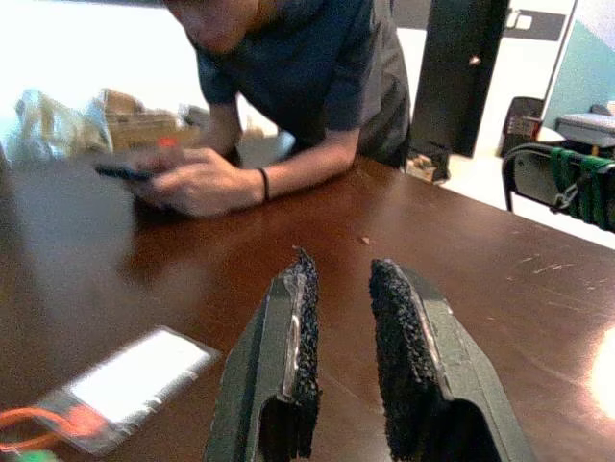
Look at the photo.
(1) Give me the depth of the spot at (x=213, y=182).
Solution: Approximately 514 mm.
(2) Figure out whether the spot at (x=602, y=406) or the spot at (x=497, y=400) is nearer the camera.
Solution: The spot at (x=497, y=400).
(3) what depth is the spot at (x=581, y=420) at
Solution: It's 237 mm away.
